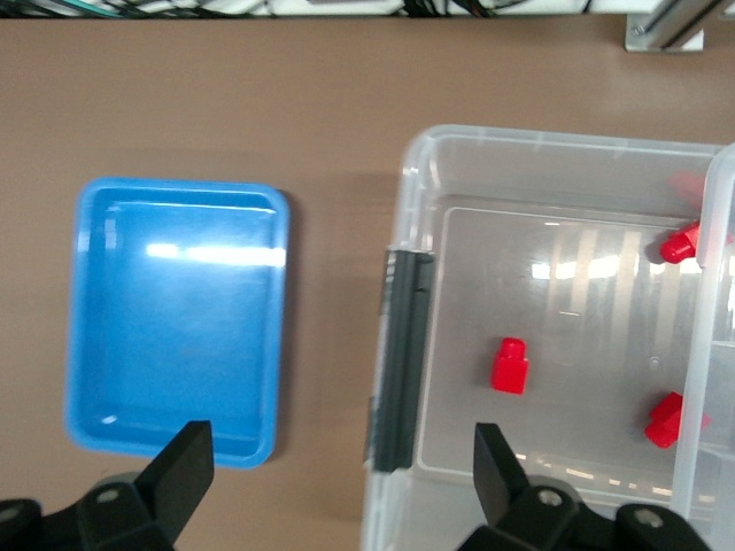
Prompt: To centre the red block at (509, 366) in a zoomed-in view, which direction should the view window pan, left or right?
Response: Right

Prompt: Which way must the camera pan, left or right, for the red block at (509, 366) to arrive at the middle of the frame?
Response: Right

